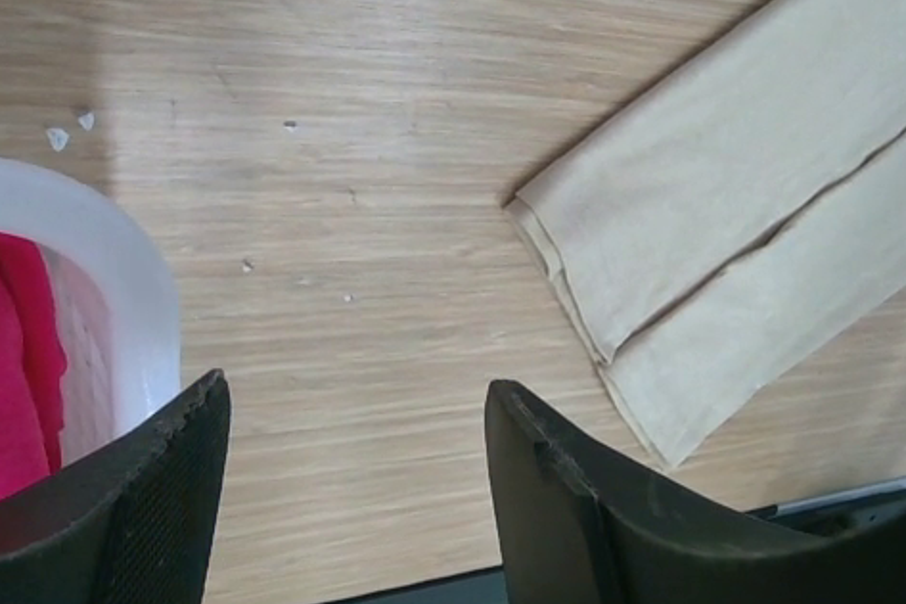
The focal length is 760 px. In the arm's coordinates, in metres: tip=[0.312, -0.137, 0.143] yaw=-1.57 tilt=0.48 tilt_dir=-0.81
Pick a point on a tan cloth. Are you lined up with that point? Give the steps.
Tan cloth: pixel (648, 225)
Going straight down, the gripper lands at: (227, 159)
Error right in the picture ≈ 0.186 m
Error up in the picture ≈ -0.056 m
Picture right, in the arm's axes = (cos(yaw), sin(yaw)) = (cos(-1.57), sin(-1.57)) = (0.001, -1.000)
Picture up, in the arm's axes = (-sin(yaw), cos(yaw)) = (1.000, 0.001)
Move = error right * picture right + error up * picture up = 0.186 * (0.001, -1.000) + (-0.056) * (1.000, 0.001) = (-0.056, -0.186) m
New position = tip + move = (0.312, -0.137) + (-0.056, -0.186) = (0.256, -0.323) m
Length of the move = sqrt((-0.056)^2 + (-0.186)^2) = 0.194 m
Lined up (within 0.02 m)? 0.194 >= 0.02, so no
